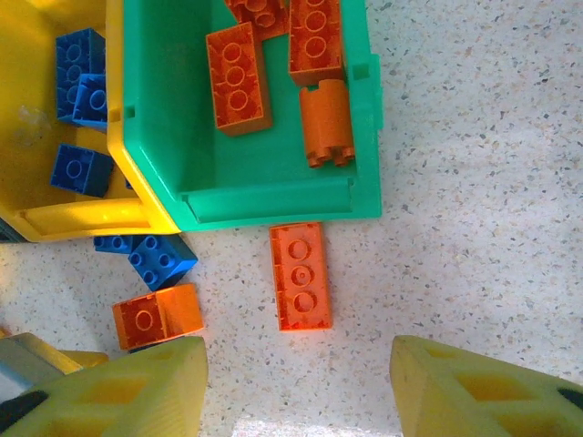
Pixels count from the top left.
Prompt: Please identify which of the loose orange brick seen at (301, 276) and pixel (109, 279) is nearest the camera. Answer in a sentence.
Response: I'd say the loose orange brick seen at (301, 276).

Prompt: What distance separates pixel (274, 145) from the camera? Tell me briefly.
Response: Roughly 9.2 inches.

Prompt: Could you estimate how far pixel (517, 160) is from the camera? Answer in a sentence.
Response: Pixel (517, 160) sits about 7.8 inches away.

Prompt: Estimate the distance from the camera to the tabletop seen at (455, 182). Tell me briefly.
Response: About 8.1 inches from the camera.

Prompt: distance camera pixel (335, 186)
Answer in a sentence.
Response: It's about 7.1 inches away.

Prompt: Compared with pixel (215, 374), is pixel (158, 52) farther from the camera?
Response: No

